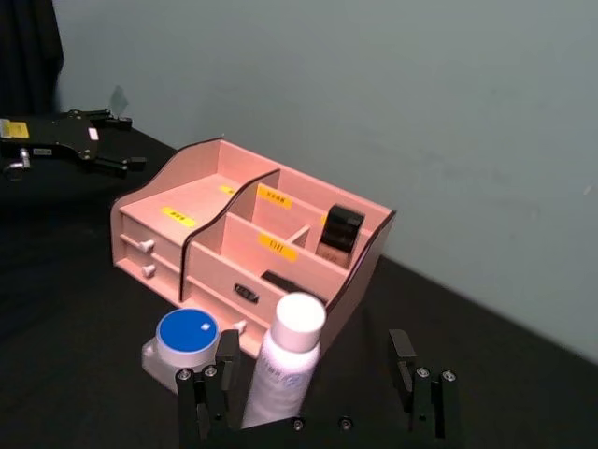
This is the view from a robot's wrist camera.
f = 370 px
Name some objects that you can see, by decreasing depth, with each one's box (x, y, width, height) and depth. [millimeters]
- black curtain: [0, 0, 64, 117]; 888 mm
- pink storage box: [111, 138, 284, 219]; 401 mm
- black rectangular object: [320, 205, 44, 48]; 387 mm
- jar with blue lid: [142, 309, 78, 83]; 324 mm
- white bottle: [242, 293, 84, 135]; 255 mm

